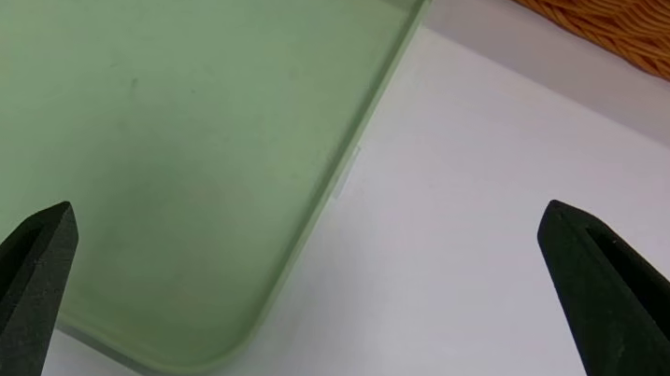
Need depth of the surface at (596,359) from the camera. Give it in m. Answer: Roughly 0.099 m
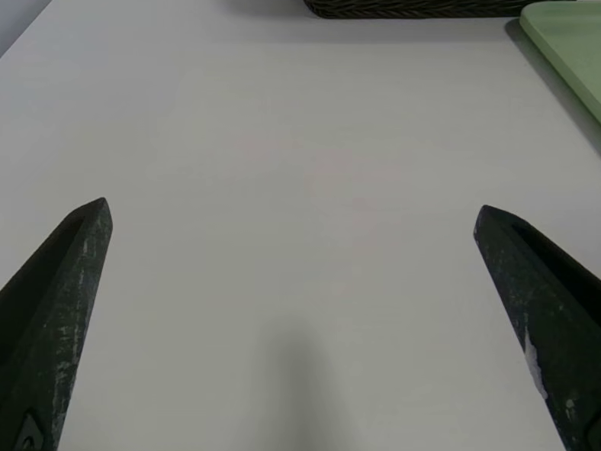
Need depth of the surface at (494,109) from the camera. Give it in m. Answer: Roughly 0.338 m
